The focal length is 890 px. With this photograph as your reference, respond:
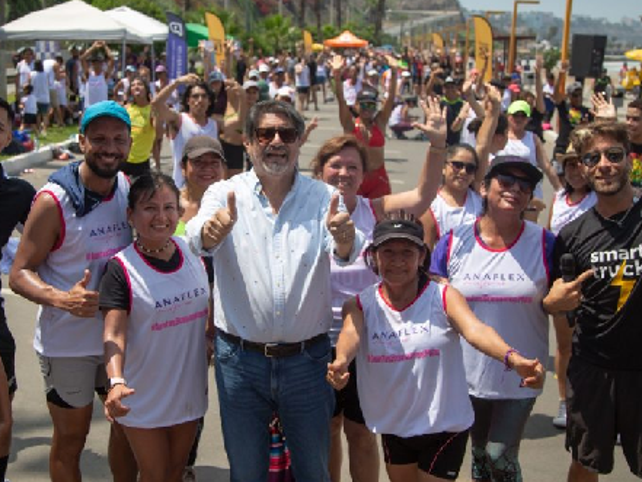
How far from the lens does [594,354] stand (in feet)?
12.8

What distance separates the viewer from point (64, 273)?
3.86m

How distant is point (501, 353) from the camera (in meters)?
3.38

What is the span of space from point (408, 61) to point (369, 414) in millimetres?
41660

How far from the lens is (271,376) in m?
3.44

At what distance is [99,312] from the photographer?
12.4 feet

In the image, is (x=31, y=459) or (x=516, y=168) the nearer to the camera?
(x=516, y=168)

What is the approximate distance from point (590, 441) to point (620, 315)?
575mm

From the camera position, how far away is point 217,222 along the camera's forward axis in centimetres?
326

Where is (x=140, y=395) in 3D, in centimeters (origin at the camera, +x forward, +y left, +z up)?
(360, 74, -63)

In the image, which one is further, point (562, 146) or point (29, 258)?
point (562, 146)

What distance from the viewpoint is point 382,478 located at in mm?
5004

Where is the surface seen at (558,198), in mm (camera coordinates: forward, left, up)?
(6420, -1685, 301)

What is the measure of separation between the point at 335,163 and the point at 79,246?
1298 mm

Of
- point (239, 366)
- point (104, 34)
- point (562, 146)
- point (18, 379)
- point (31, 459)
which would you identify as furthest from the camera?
point (104, 34)

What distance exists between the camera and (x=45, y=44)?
2167 cm

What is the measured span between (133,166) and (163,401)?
6.86 m

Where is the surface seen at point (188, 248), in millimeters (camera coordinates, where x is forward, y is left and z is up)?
(3743, 562, -31)

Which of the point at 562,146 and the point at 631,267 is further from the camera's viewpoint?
the point at 562,146

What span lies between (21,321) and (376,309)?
4779 mm

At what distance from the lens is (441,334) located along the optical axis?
3.58 metres

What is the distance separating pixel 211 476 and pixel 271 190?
2.04m

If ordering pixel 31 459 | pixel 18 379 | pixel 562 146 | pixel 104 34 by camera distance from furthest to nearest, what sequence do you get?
pixel 104 34
pixel 562 146
pixel 18 379
pixel 31 459
